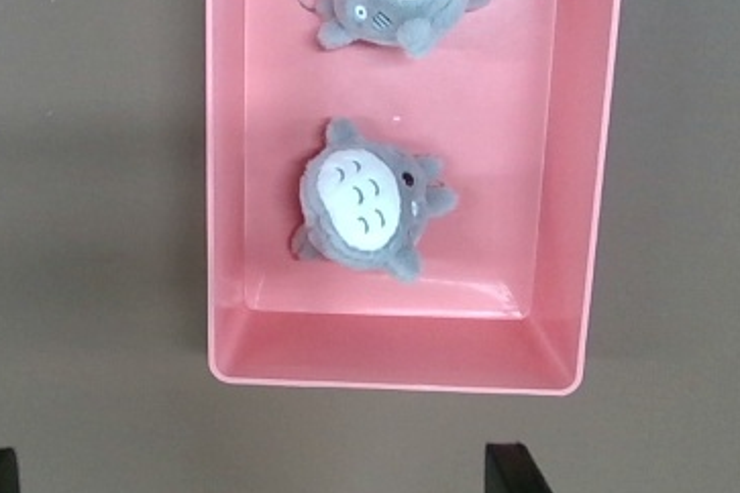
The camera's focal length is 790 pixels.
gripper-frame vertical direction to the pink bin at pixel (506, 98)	up
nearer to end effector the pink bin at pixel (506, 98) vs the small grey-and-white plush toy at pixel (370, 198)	small grey-and-white plush toy
